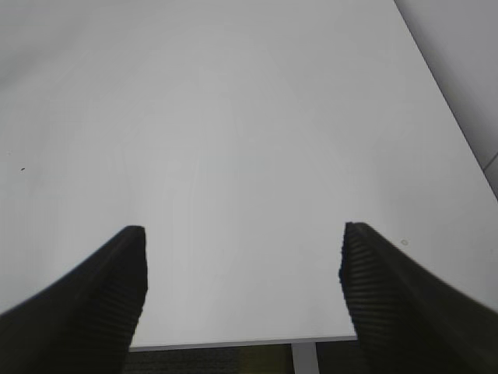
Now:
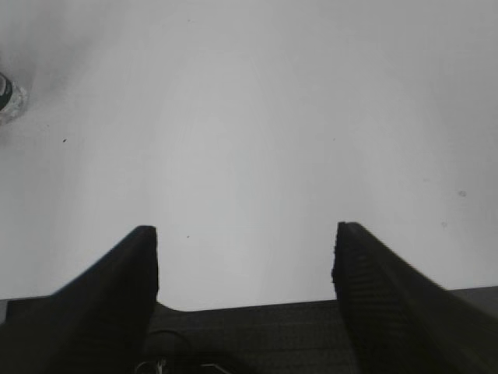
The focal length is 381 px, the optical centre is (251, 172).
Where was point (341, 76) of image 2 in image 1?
[297, 131]
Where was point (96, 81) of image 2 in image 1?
[64, 113]
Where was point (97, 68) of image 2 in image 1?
[67, 102]
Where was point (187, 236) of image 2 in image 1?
hidden
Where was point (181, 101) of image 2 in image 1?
[146, 137]
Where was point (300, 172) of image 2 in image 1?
[256, 209]
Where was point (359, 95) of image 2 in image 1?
[314, 147]
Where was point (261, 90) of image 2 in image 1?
[224, 135]
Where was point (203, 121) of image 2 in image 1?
[165, 156]
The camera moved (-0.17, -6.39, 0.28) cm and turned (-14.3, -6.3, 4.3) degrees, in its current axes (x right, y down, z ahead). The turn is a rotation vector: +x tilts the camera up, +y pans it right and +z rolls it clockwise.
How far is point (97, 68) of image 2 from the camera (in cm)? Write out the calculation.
In image 1: (67, 102)
Lens distortion: small
Without the rotation = (67, 102) rotated by (14.3, 6.3, -4.3) degrees = (96, 16)
Shift in y = 16 - 68 = -52 px
Pixels from centre = 16 - 172 = -156 px
Depth = (focal length * move down - pixels from centre * move ahead) / shift = (381 * (-6.39) - (-156) * 0.28) / (-52) = (-2434.59 - (-43.68)) / (-52) = -2390.91 / (-52) = 46.0 cm
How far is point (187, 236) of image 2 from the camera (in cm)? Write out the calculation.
In image 1: hidden, so can't triangulate
Estimated depth: about 37.5 cm
